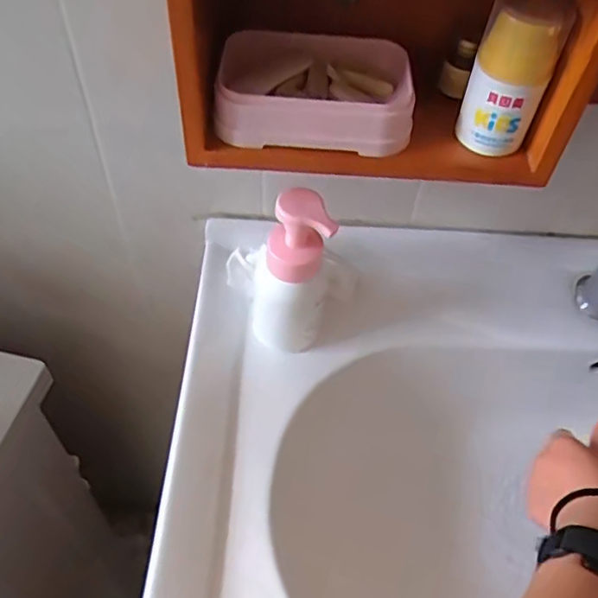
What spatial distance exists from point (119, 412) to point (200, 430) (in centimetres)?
40.0

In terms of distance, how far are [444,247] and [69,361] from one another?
50.9 centimetres

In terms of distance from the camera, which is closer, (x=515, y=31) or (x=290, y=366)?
(x=515, y=31)

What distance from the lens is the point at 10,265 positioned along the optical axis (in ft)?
2.183

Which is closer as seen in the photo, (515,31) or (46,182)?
(515,31)

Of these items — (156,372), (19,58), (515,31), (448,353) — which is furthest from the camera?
(156,372)

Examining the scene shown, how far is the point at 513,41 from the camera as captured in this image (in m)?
0.350

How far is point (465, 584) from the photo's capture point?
1.752ft

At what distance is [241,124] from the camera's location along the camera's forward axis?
388 millimetres

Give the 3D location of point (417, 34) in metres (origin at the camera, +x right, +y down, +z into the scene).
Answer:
(0.080, -0.178, 0.402)

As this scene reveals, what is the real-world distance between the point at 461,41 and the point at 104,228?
0.395m

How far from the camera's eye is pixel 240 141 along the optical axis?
0.397 metres

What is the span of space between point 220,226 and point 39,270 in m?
0.233

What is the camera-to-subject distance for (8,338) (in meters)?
0.760

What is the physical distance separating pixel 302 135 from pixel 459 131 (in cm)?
11.0

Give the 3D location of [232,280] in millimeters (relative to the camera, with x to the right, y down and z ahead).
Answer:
(-63, -18, 572)

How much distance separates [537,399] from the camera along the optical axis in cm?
61.0

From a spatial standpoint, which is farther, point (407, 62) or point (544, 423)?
point (544, 423)

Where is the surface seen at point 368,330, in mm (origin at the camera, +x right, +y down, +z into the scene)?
(67, 30, 574)

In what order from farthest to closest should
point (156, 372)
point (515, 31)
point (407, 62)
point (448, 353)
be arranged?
point (156, 372) > point (448, 353) > point (407, 62) > point (515, 31)

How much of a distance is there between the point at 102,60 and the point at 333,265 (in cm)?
27.4

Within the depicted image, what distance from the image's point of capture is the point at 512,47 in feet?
1.170

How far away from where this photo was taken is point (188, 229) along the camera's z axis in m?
0.620
